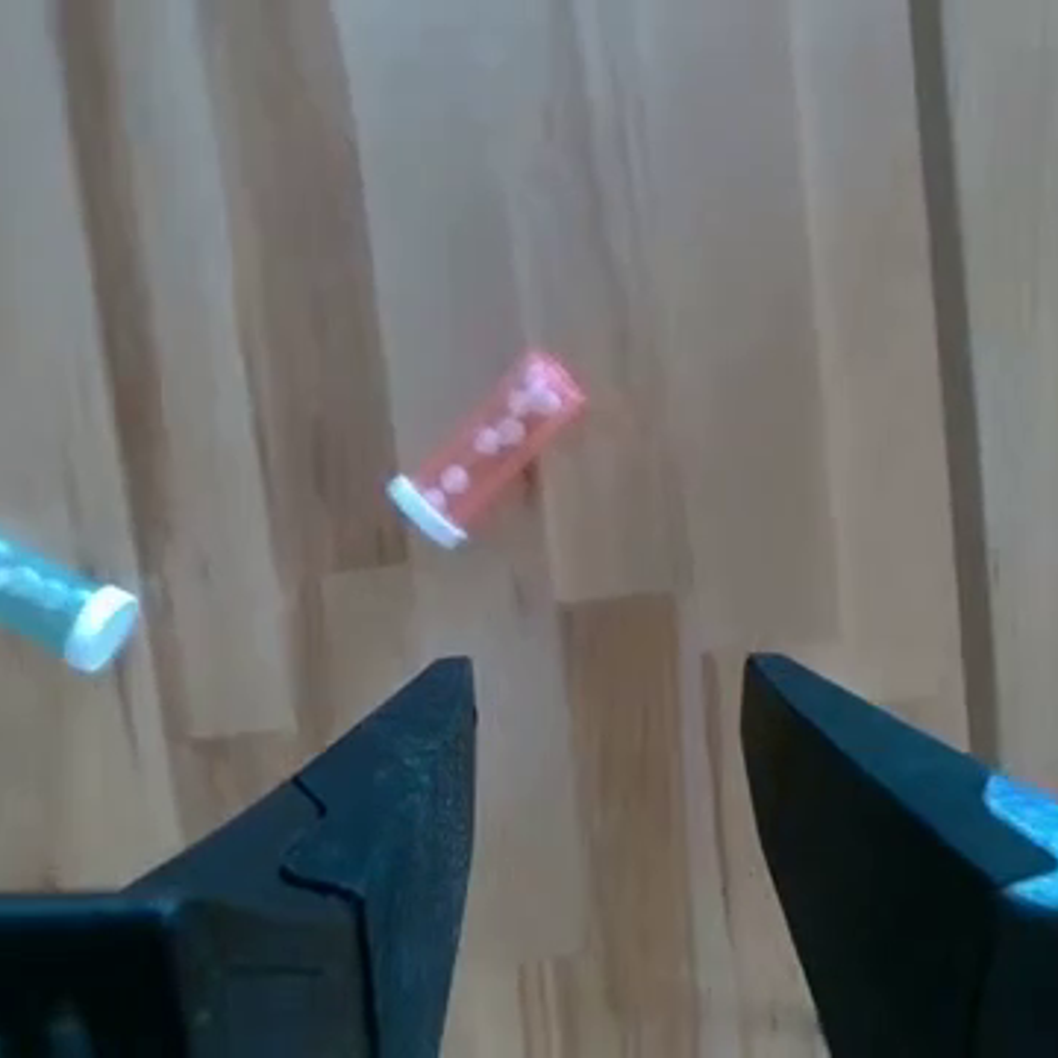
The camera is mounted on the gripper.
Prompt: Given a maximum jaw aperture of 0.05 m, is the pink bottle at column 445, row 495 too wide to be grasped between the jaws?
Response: nope

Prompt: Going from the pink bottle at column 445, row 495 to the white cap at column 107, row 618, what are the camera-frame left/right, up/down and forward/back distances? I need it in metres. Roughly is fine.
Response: 0.11 m left, 0.04 m down, 0.00 m forward

